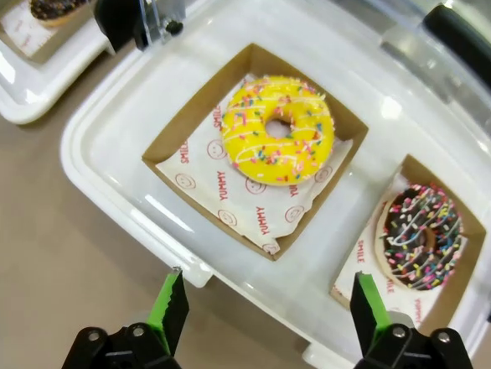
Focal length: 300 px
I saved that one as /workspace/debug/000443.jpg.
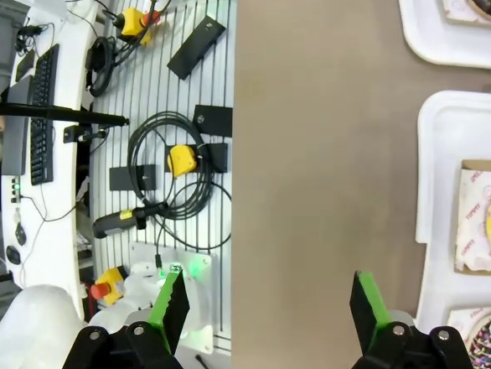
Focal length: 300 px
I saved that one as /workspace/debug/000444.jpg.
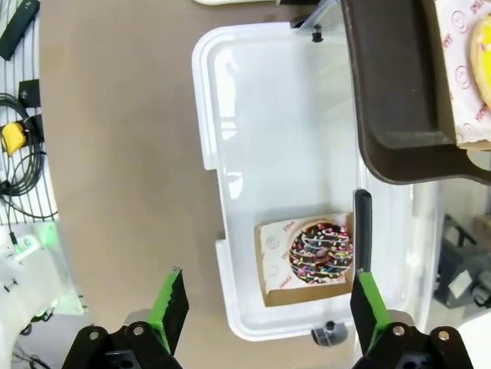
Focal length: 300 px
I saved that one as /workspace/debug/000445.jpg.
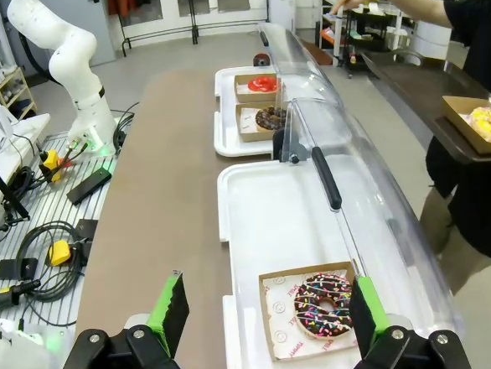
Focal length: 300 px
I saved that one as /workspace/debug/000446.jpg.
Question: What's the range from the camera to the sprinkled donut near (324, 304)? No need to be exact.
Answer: 0.38 m

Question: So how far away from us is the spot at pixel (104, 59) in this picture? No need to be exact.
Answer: 3.69 m

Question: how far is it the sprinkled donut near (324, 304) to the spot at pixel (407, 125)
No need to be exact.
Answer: 2.29 m

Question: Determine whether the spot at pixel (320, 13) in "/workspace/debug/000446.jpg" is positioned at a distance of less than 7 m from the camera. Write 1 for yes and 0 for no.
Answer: 1

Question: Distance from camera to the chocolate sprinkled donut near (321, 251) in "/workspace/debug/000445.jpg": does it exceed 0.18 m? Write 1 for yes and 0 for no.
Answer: 1

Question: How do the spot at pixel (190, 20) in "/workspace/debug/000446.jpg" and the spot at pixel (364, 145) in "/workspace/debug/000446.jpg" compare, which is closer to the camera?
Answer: the spot at pixel (364, 145) in "/workspace/debug/000446.jpg"

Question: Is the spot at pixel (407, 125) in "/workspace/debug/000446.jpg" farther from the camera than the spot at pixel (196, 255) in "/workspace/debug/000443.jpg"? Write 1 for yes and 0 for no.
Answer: 1

